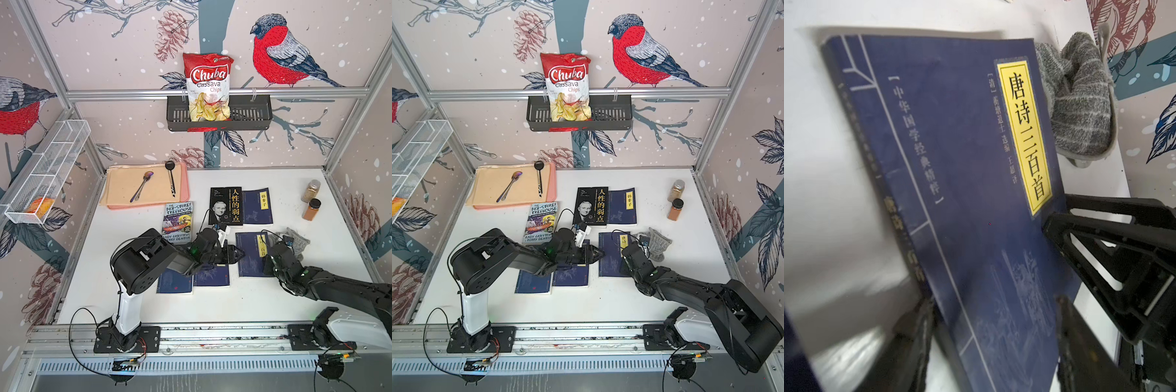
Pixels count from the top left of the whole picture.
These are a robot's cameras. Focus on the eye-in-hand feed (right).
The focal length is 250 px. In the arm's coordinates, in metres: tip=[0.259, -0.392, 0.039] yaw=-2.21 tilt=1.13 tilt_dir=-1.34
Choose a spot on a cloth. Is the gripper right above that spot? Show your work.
Cloth: pixel (1079, 114)
Where the gripper would land: (961, 302)
Error right in the picture ≈ 0.109 m
Error up in the picture ≈ 0.121 m
Picture right, in the arm's axes = (cos(yaw), sin(yaw)) = (cos(-2.21), sin(-2.21)) = (-0.597, -0.803)
Picture up, in the arm's axes = (-sin(yaw), cos(yaw)) = (0.803, -0.597)
Move = error right × picture right + error up × picture up = 0.109 × (-0.597, -0.803) + 0.121 × (0.803, -0.597) = (0.032, -0.160) m
New position = tip + move = (0.259, -0.392) + (0.032, -0.160) = (0.291, -0.552) m
Distance to move = √(0.032² + (-0.160)²) = 0.163 m
Lined up (within 0.02 m)? 0.163 ≥ 0.02, so no
